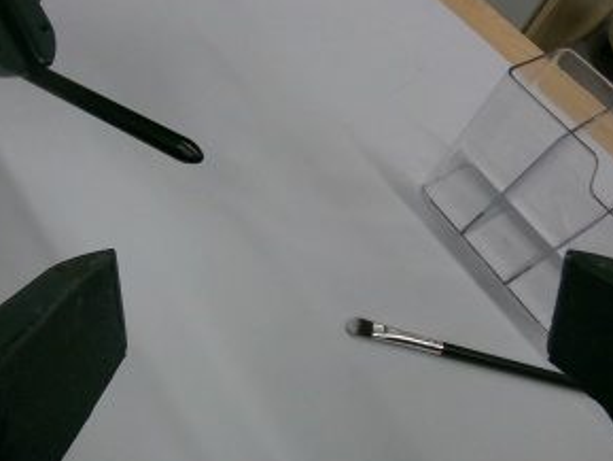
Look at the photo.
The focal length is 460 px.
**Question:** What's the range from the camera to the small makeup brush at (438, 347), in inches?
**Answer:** Roughly 9.9 inches

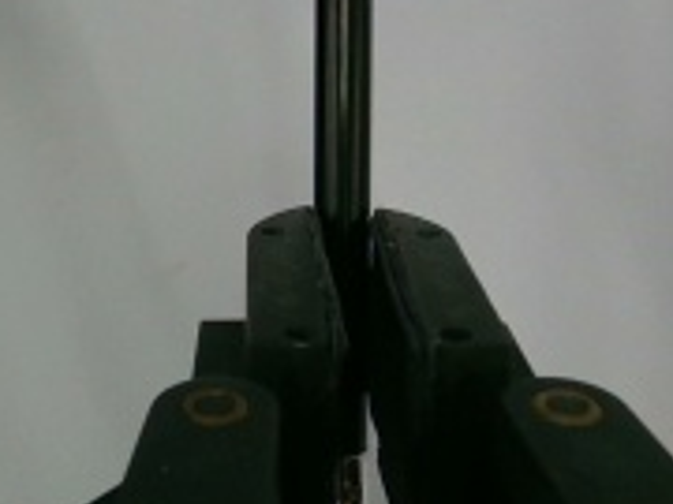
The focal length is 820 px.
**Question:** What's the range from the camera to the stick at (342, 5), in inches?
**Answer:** Roughly 3.4 inches

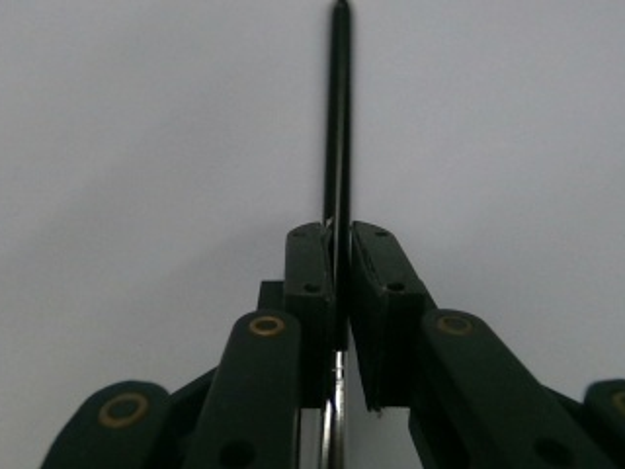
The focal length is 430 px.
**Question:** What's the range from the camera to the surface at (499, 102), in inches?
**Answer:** Roughly 5.0 inches

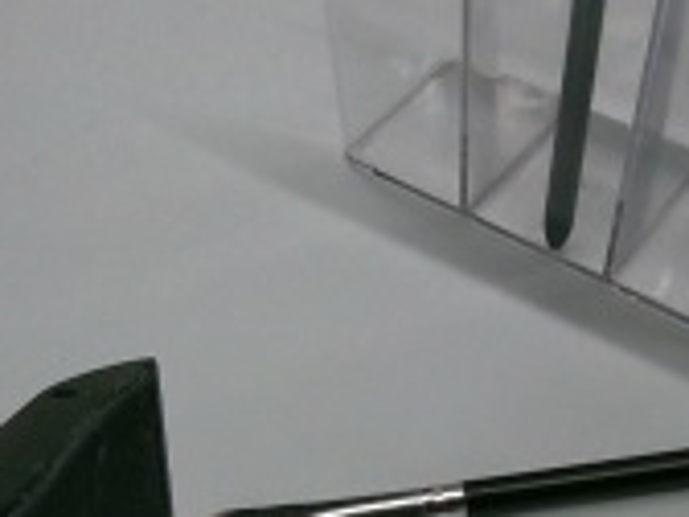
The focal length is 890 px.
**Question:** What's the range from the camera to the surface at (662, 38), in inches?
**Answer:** Roughly 6.3 inches

